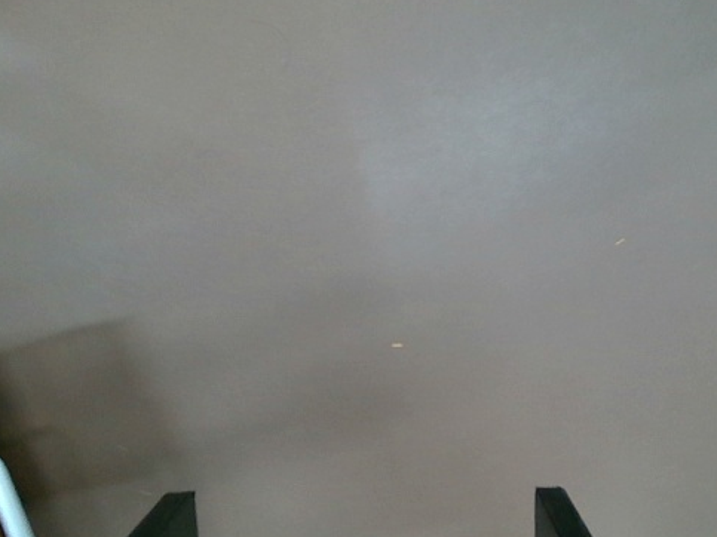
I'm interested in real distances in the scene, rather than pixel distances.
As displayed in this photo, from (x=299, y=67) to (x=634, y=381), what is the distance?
462 mm

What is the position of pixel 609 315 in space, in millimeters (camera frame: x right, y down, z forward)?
(255, 47, 563)

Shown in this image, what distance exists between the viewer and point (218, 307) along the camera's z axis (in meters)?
0.602

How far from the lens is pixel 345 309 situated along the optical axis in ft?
1.934

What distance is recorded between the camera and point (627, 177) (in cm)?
54.7

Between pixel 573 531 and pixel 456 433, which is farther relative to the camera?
pixel 456 433

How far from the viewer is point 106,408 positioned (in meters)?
0.625

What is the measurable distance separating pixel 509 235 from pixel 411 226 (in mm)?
98

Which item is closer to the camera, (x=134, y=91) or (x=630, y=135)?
(x=630, y=135)

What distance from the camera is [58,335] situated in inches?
24.43

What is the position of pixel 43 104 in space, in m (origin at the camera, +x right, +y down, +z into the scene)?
(-0.309, -0.161, 0.595)

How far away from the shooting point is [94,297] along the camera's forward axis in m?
0.612

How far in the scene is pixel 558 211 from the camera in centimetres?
55.8

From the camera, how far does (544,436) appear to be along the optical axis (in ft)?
1.912

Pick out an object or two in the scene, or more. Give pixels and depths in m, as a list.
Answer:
- handle [15,519]: 0.488 m

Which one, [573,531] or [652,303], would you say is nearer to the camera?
[573,531]

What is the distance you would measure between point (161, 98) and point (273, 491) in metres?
0.421

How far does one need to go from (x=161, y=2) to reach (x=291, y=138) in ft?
0.583
